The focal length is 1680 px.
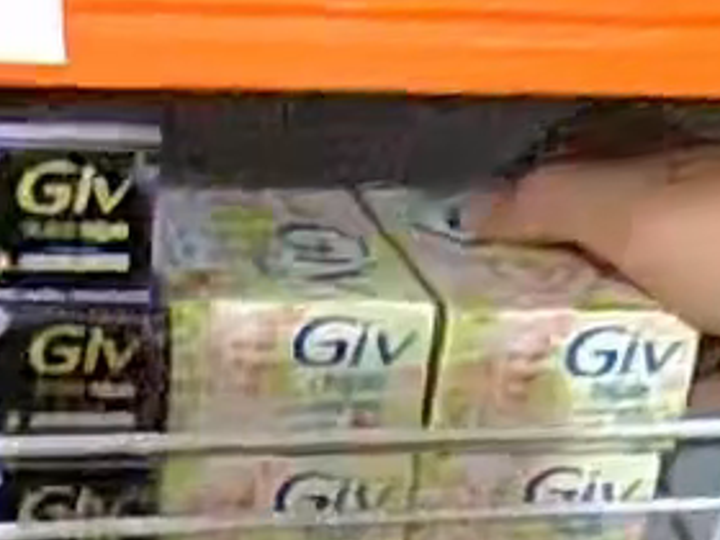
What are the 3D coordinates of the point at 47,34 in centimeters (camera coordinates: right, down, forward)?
(-5.6, -4.2, 30.0)

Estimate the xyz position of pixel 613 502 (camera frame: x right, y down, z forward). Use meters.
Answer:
(0.056, 0.052, 0.378)

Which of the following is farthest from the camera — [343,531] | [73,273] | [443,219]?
[443,219]

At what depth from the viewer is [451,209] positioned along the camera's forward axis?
1.337 feet

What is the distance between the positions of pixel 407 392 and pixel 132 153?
0.263 feet

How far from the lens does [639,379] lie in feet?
1.20

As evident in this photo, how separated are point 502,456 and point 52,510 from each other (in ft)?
0.32

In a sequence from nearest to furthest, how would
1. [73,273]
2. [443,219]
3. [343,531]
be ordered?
[73,273] → [343,531] → [443,219]

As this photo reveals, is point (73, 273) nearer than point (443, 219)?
Yes

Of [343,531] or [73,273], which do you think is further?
[343,531]

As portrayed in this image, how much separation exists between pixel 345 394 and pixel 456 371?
24 millimetres

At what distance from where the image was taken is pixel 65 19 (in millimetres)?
300

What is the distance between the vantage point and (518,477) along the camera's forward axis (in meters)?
0.37

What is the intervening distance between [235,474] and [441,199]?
97 mm

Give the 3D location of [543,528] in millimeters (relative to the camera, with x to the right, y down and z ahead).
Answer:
(41, 58, 377)

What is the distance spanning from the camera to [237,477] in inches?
13.99

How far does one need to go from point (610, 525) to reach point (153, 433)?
10.8 centimetres

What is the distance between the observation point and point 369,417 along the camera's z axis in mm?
358

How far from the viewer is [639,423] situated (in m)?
0.37

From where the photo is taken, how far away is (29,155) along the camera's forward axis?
0.32 m

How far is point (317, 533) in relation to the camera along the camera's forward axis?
1.195 feet

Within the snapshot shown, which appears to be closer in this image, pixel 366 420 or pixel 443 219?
pixel 366 420
